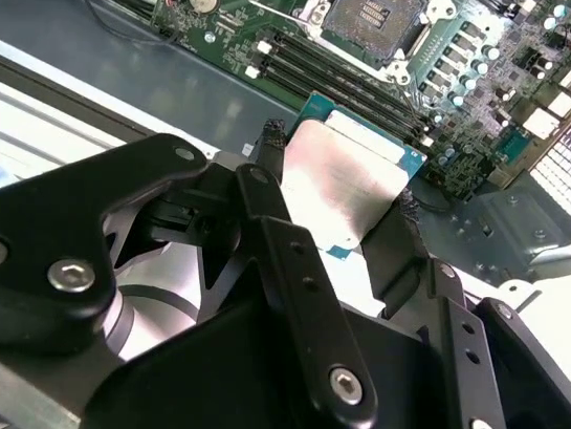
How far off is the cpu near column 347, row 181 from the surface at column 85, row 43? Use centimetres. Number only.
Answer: 22.9
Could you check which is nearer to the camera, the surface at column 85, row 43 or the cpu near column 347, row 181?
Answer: cpu near column 347, row 181
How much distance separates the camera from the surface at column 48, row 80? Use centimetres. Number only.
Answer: 19.0
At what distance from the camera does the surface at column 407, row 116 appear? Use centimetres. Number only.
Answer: 33.8
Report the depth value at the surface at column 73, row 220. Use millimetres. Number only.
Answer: 74
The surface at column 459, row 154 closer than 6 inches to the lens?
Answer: No.
